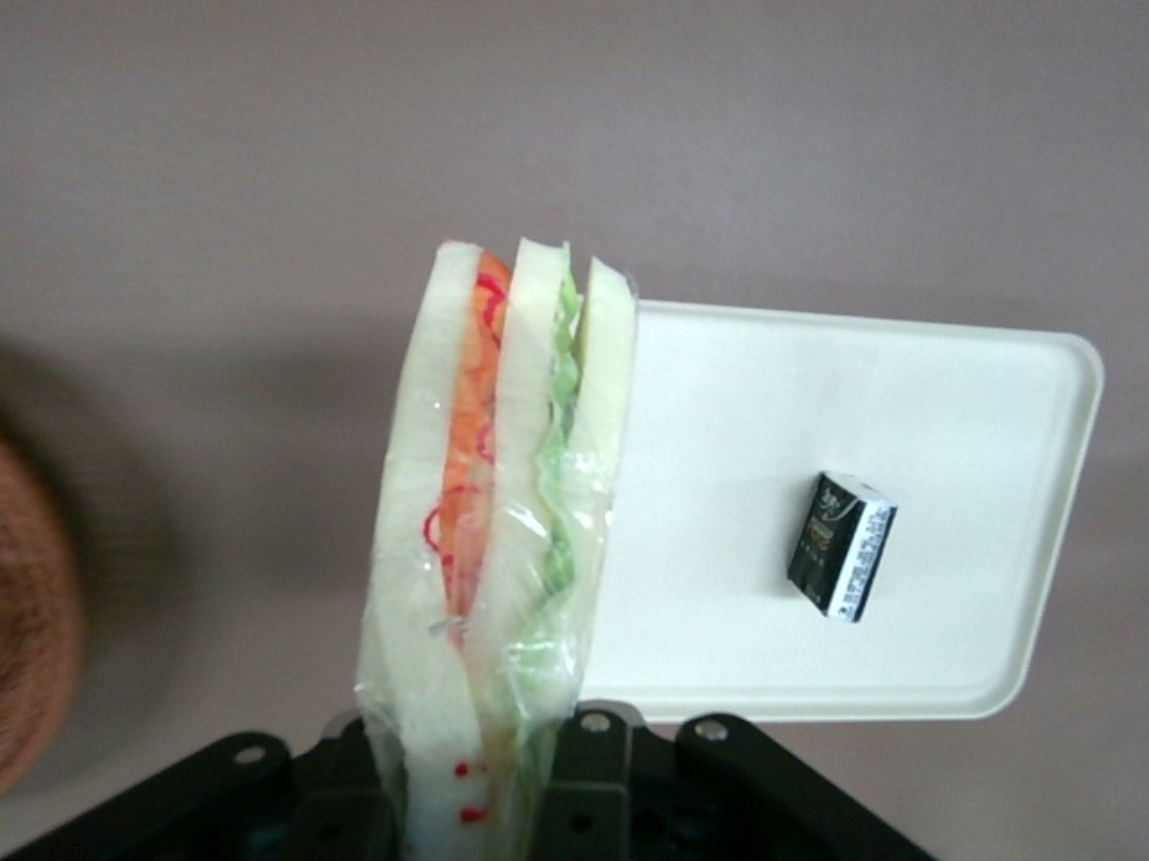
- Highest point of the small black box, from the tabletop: 5.3 cm.
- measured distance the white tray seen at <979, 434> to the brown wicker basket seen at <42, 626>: 53.9 cm.
